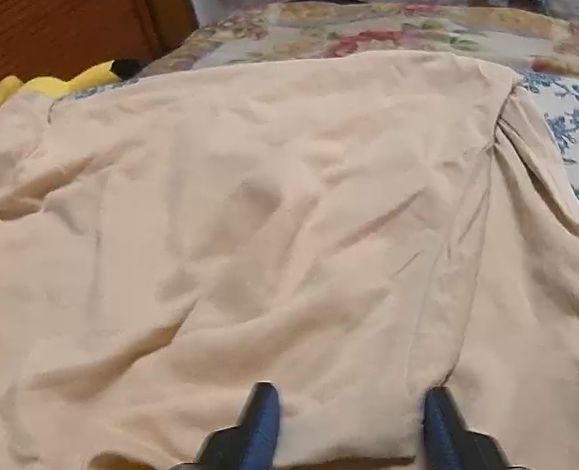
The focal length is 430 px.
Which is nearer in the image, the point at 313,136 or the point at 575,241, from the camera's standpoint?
the point at 575,241

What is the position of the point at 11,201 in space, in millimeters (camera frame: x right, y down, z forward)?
(-198, -29, 256)

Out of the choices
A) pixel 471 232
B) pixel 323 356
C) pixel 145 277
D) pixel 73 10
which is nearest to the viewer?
pixel 323 356

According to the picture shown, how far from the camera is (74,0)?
3.108 feet

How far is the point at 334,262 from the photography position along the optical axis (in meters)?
0.16

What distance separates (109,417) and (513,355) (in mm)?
142

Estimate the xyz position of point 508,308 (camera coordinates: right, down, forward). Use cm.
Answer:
(7.6, 2.5, 13.4)

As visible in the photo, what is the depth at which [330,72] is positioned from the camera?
10.94 inches

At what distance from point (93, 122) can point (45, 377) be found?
224 millimetres

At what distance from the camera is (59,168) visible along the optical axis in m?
0.26

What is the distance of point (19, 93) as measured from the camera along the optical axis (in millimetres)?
355

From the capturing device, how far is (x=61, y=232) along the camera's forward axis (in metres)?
0.23

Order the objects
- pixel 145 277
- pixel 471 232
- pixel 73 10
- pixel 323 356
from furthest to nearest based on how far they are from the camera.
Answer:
pixel 73 10, pixel 145 277, pixel 471 232, pixel 323 356

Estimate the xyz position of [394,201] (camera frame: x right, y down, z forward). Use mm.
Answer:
(44, -15, 175)

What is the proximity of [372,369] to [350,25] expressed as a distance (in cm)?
120.8

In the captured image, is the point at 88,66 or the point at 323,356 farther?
the point at 88,66

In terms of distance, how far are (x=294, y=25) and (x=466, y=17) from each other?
50.9 centimetres

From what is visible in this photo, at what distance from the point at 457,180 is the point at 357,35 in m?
1.04

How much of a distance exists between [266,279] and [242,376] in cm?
4.1

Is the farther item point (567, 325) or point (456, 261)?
point (456, 261)

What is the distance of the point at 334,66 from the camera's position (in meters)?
0.28

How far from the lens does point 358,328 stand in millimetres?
140

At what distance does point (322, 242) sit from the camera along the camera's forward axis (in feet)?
0.55
